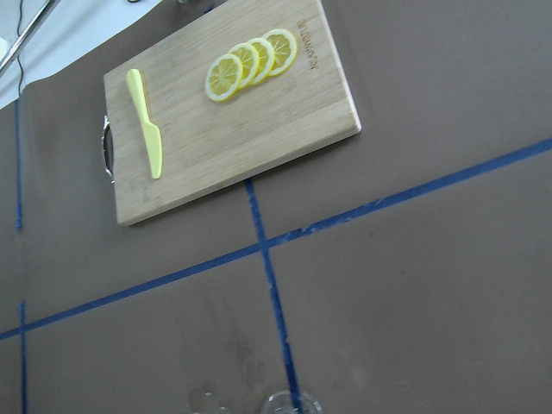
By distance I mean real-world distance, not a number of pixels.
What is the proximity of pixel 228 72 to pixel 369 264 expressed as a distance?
27.7 cm

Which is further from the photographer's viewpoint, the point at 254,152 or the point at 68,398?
the point at 68,398

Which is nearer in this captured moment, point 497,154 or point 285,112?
point 497,154

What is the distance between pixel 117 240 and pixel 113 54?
279mm

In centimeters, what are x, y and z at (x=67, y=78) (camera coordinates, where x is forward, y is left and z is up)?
(62.0, 32.6, 19.9)

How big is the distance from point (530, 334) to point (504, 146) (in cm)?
16.8

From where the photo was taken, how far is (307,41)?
0.46m

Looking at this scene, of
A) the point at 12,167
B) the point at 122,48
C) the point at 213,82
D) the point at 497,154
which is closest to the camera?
the point at 497,154

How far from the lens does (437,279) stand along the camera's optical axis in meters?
0.37

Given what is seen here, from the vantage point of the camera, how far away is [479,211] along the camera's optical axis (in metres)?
0.37

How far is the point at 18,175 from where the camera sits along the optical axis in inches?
24.11

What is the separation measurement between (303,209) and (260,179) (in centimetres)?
6.5

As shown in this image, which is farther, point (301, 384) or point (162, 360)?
point (162, 360)

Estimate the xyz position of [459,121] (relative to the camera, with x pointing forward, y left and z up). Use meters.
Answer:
(0.392, -0.179, 0.083)

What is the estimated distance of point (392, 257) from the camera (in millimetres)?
387

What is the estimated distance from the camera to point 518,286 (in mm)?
343

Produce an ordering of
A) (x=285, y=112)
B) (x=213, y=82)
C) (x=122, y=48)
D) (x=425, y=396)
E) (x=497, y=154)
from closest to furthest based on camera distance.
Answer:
(x=425, y=396) → (x=497, y=154) → (x=285, y=112) → (x=213, y=82) → (x=122, y=48)

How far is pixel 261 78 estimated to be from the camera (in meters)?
0.47

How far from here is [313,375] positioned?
0.39 m

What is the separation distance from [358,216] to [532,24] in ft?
0.83

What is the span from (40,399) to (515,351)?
1.783ft

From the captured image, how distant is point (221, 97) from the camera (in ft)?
1.56

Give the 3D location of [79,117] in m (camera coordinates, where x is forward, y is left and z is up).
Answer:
(0.589, 0.292, 0.130)
